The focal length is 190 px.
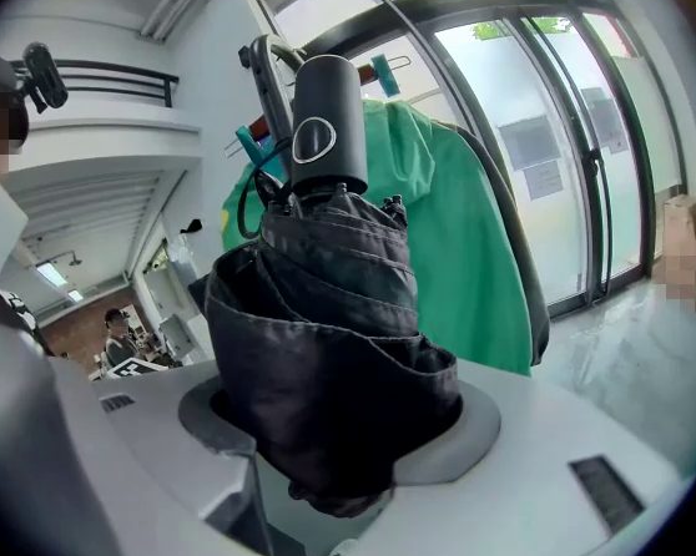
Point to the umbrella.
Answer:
(328,342)

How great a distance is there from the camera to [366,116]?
19.7cm

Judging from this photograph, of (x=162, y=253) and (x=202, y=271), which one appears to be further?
(x=162, y=253)

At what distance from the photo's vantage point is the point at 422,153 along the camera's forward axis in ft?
0.633

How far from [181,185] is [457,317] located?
256.5 centimetres

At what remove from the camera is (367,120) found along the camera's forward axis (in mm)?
196

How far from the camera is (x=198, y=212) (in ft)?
4.902

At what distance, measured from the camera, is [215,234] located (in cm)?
141.8

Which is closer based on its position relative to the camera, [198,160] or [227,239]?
[227,239]

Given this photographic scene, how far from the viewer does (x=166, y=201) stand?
5.491 feet

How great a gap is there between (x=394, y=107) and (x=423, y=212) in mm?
152

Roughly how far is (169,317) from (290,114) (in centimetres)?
235.8

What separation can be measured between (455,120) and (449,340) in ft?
4.576

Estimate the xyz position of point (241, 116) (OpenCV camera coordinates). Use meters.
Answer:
(-0.809, -1.219, 1.000)

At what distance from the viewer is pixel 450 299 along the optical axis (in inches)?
10.62

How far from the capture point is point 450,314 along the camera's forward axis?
0.907 feet

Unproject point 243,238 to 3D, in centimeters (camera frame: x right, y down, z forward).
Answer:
(-17.2, -6.3, 28.0)

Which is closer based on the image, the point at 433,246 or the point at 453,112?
the point at 433,246
